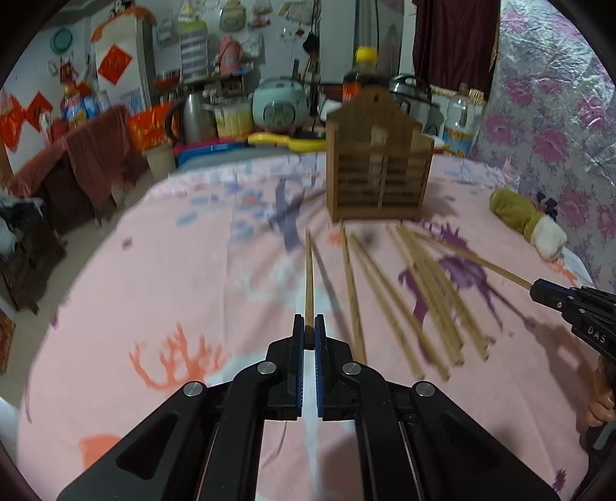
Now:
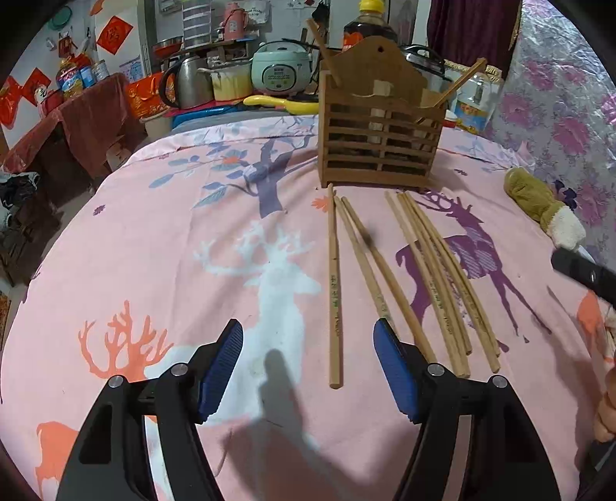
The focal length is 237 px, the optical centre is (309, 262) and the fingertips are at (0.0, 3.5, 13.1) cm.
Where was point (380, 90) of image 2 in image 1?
[377, 136]
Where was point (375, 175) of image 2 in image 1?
[376, 211]
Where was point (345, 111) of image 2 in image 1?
[350, 159]
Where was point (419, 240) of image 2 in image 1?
[415, 263]
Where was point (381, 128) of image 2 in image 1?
[380, 171]
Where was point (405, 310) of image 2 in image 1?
[410, 318]
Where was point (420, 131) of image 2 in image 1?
[412, 170]
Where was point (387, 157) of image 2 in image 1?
[385, 195]
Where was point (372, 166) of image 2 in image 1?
[374, 203]
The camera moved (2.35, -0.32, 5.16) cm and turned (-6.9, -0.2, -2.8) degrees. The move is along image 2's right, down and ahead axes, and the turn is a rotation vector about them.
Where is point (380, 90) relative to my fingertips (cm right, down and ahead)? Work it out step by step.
Match in image 1: (377, 136)
Lens distortion: too large to triangulate
Depth by eye ≈ 21.0 cm
Right of the camera ≈ 8.1 cm
Down from the camera ≈ -19.7 cm
Offset = (right, down, depth) - fingertips = (8.1, -19.7, 21.0) - (0.0, 3.5, 13.1) = (8.1, -23.2, 7.9) cm
Is that point where the fingertips would close? no
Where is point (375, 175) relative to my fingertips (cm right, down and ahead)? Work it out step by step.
Match in image 1: (376, 211)
Lens distortion: small
With the camera's turn undone = (376, 211) rotated by (6.9, 0.2, 2.8) degrees = (382, 184)
Parallax in y = 184 - 175 = 9 px, too small to triangulate
Depth by eye ≈ 26.4 cm
Right of the camera ≈ 7.9 cm
Down from the camera ≈ -10.4 cm
Offset = (right, down, depth) - fingertips = (7.9, -10.4, 26.4) - (0.0, 3.5, 13.1) = (7.9, -13.9, 13.3) cm
Is that point where the fingertips would close? no
